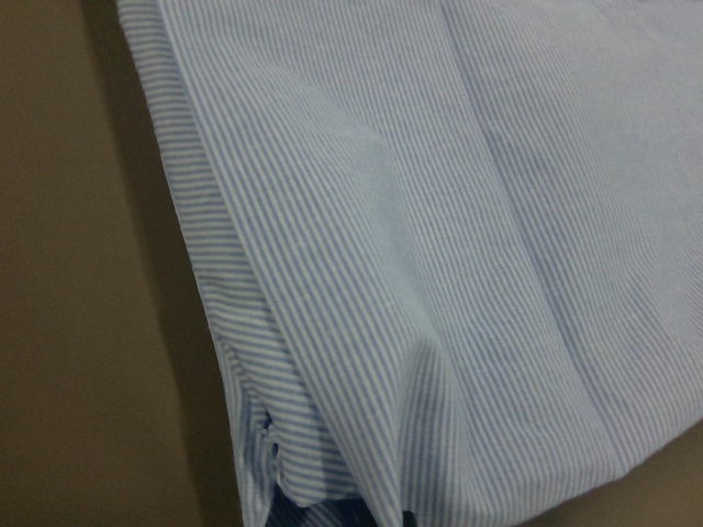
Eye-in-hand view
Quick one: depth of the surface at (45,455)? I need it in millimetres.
153 millimetres
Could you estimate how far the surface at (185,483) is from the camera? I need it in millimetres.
163 millimetres
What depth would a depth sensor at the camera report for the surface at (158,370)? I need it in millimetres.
169 millimetres
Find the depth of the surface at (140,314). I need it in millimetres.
172 millimetres
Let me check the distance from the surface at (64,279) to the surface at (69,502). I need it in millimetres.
69 millimetres
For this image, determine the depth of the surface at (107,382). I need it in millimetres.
163 millimetres
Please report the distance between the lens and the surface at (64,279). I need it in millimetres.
167 millimetres
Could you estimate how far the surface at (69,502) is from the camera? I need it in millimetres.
152 millimetres
